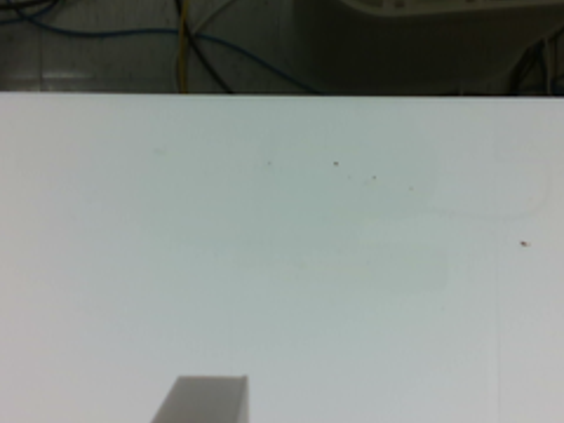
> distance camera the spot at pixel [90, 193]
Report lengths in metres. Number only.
0.300
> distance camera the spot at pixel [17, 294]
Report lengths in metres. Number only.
0.300
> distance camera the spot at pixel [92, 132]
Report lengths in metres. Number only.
0.300
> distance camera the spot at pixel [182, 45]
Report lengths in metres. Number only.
1.211
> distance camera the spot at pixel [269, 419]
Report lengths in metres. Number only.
0.302
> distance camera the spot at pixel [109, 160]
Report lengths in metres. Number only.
0.300
